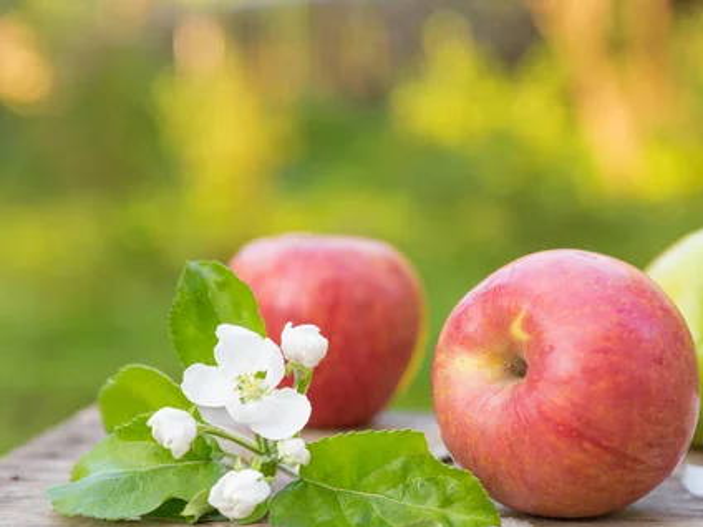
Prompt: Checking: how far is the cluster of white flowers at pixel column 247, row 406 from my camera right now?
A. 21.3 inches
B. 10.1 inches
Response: A

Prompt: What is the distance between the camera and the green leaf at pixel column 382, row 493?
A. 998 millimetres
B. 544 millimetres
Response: B

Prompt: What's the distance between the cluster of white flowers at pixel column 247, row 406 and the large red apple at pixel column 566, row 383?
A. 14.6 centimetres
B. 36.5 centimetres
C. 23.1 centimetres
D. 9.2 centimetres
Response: D

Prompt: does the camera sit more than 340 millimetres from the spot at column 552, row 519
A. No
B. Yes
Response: B

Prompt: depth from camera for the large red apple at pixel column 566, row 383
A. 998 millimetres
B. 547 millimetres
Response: B

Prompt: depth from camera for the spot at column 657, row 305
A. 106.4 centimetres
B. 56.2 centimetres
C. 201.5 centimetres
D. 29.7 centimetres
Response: B

